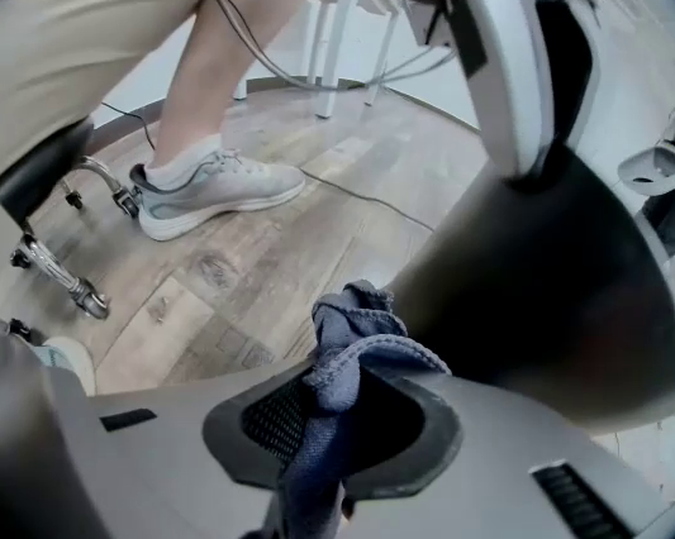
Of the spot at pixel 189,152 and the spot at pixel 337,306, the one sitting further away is the spot at pixel 189,152.
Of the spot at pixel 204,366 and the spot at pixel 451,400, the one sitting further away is the spot at pixel 204,366.
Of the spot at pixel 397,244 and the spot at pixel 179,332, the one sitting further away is the spot at pixel 397,244.
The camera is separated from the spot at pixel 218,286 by 23.9 centimeters.
